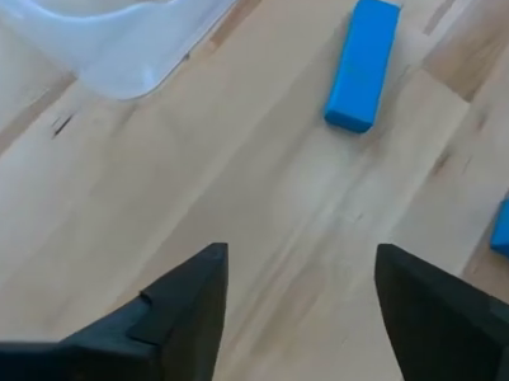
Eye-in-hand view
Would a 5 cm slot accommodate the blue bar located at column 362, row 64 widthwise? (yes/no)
yes
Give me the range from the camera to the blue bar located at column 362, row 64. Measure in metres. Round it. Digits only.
0.22
